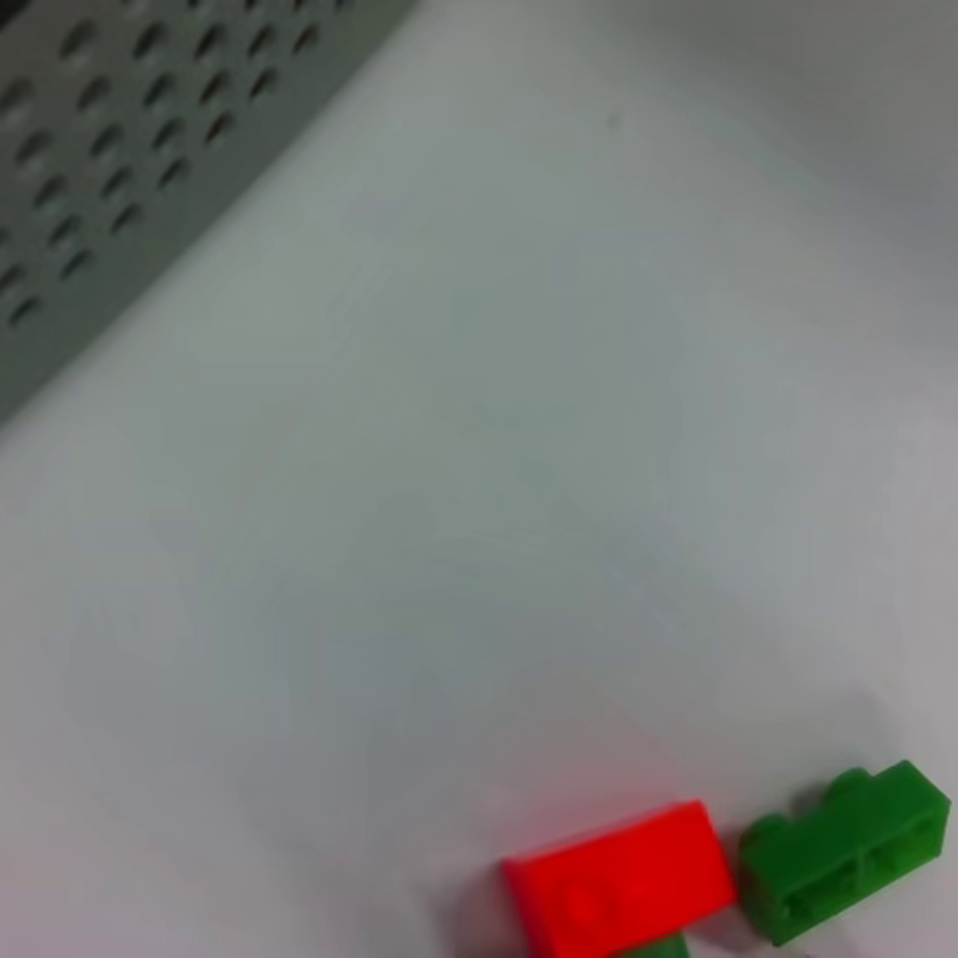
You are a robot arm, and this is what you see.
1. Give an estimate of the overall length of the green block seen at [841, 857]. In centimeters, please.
3.4 cm
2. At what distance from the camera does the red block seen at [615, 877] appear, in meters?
0.178 m
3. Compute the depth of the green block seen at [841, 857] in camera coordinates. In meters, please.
0.180 m
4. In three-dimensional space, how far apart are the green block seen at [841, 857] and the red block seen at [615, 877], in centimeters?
3.4 cm
